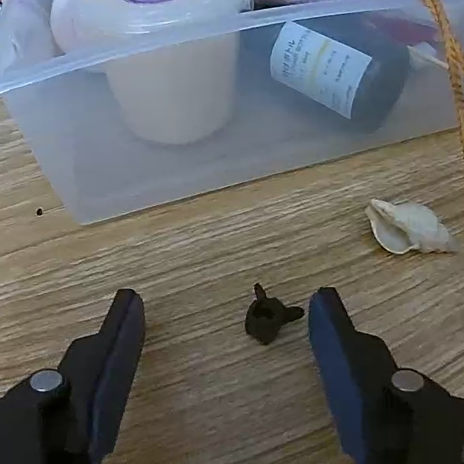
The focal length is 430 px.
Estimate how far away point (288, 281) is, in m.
0.140
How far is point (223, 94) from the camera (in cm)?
12.6
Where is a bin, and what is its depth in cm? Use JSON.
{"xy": [160, 173], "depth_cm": 14.7}
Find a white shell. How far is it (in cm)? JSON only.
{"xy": [409, 225], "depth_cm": 13.6}
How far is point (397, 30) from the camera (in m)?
0.123
